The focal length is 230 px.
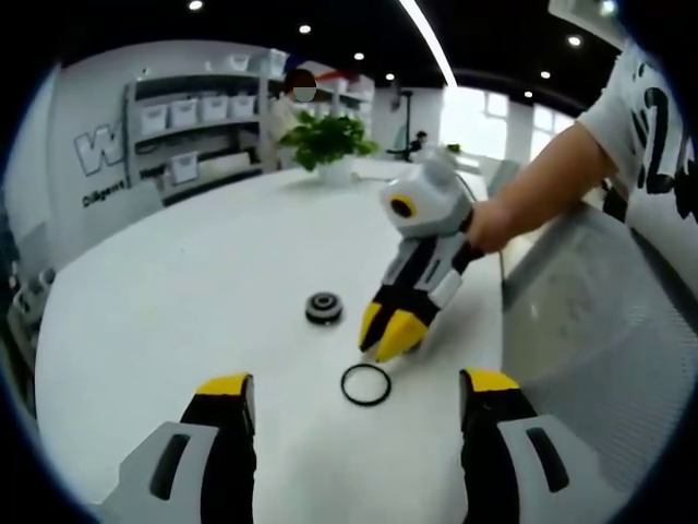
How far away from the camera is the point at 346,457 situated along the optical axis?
0.432 ft

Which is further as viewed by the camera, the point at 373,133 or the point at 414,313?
the point at 373,133

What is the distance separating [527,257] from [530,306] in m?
0.083

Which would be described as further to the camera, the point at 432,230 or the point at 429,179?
the point at 432,230

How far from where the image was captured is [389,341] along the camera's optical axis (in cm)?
18.2

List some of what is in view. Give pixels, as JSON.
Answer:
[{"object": "rubber ring", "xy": [346, 385]}]

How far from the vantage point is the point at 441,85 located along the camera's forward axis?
12.094 feet

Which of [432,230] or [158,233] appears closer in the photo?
[432,230]

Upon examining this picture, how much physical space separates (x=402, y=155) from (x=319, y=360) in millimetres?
2291

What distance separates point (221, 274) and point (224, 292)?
0.052 meters

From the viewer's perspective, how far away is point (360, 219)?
54.4 centimetres

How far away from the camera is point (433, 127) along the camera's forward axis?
4.174m

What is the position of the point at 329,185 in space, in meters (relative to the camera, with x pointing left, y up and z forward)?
(0.100, 0.333, 0.877)

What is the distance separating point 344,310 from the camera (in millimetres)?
277

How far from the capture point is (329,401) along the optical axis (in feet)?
0.577

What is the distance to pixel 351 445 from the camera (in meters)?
0.141

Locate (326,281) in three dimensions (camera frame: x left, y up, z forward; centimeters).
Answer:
(4.0, -1.7, 32.8)

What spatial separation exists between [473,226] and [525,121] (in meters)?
5.444
